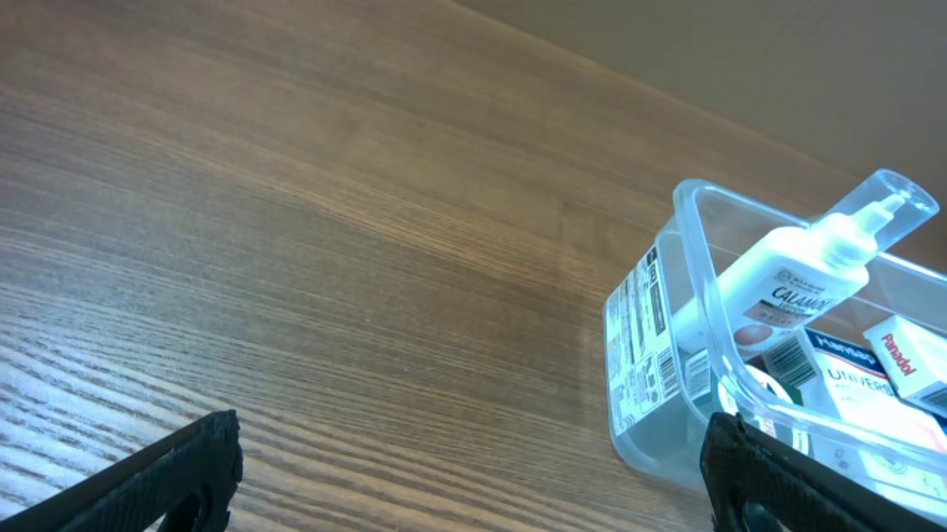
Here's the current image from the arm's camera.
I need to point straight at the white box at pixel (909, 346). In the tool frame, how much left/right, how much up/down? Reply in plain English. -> It's 25.5 cm to the right and 9.2 cm down in the gripper's frame.
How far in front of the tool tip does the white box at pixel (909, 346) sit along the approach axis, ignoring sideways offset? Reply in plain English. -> I'd say 15.9 cm.
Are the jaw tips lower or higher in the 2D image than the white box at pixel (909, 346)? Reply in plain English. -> The jaw tips are lower in the 2D image.
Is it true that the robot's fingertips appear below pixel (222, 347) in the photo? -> Yes.
